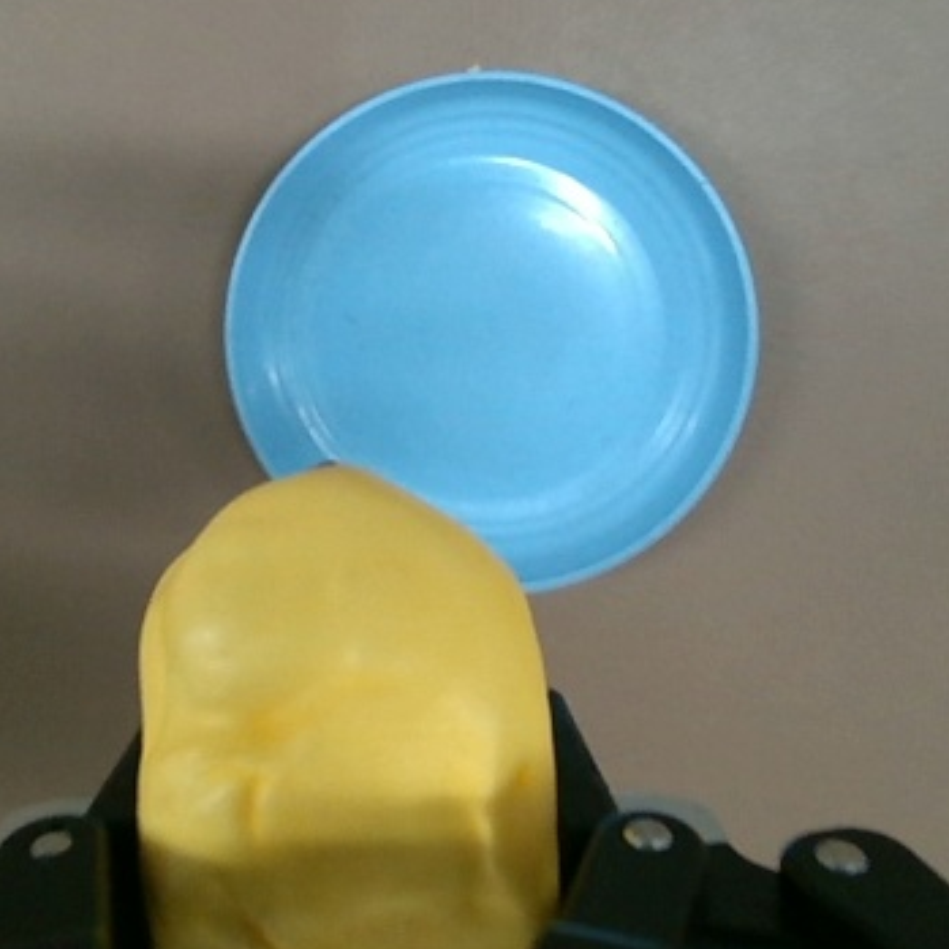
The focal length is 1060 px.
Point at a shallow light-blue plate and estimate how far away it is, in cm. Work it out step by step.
Location: (490, 295)
Edges: (260, 205), (742, 420)
Apparent span = √((742 − 260)² + (420 − 205)²) = 528 px
True span ≈ 19.4 cm
Depth = focal length × true span / apparent span = 1060 × 19.4 / 528 = 38.9 cm
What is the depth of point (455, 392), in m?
0.407
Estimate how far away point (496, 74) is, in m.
0.371
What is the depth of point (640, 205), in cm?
38.4
